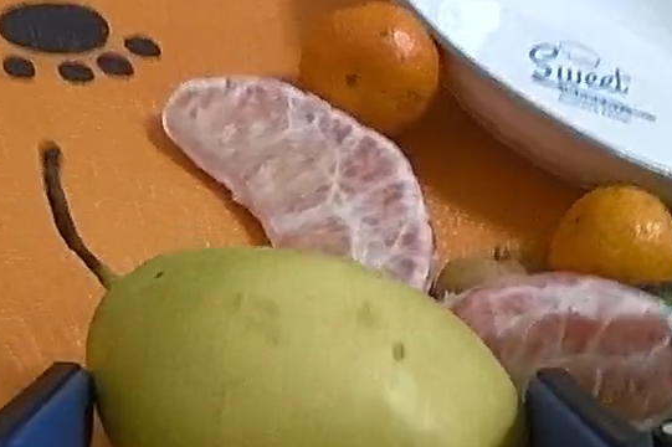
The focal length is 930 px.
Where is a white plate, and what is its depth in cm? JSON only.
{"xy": [586, 37], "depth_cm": 38.7}
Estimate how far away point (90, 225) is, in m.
0.23
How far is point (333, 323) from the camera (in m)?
0.13
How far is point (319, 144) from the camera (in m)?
0.26
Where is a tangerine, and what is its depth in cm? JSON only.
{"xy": [367, 60], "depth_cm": 27.2}
